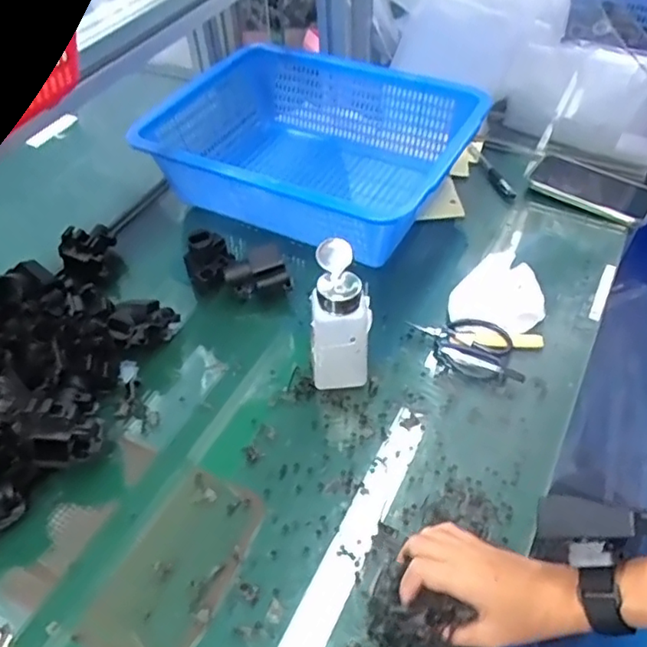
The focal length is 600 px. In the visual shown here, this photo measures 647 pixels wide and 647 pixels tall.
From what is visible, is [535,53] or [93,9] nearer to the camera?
[93,9]

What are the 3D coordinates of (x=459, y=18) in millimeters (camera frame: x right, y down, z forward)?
(185, -414, 812)

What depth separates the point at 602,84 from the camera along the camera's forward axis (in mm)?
816

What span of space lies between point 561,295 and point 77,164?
115.4 centimetres

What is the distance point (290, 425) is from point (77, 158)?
1077mm

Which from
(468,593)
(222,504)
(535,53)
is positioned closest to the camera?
(468,593)

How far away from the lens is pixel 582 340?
0.629 meters

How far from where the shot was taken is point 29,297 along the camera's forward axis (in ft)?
1.912

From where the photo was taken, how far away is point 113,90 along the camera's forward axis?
4.251ft

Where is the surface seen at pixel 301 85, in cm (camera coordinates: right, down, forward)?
(-3.3, -36.0, 90.5)

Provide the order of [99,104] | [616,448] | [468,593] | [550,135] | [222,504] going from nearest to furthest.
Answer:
[468,593]
[222,504]
[550,135]
[616,448]
[99,104]

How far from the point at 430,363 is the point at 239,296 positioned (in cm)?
23.6

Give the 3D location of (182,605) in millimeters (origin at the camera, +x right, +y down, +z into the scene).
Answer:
(-114, 228, 483)

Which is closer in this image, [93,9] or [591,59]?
[93,9]

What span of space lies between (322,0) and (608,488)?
97.4 centimetres

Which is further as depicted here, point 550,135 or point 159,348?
point 550,135

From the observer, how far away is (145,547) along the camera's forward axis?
1.692ft

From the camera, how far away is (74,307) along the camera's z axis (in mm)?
644

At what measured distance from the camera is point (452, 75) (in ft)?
3.000

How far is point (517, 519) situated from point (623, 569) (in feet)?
0.413

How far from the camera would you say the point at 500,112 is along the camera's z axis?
92.2cm

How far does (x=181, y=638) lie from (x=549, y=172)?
0.770 metres

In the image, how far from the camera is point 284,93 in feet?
3.020
